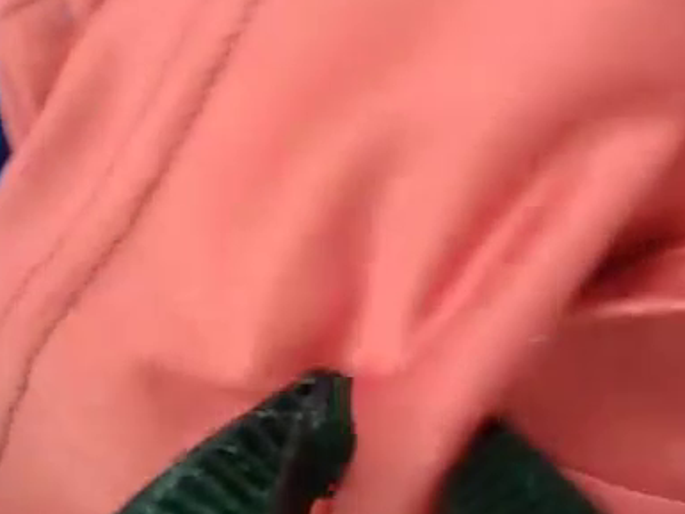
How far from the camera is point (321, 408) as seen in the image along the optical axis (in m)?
0.118

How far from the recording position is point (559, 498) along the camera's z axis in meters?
0.099

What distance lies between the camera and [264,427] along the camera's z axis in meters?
0.114

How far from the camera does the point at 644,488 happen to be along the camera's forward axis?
145mm

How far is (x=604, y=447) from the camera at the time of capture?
142 millimetres

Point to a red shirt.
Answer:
[557,132]

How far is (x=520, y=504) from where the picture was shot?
99 millimetres

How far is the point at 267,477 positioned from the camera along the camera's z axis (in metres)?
0.104

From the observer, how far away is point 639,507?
14.4cm
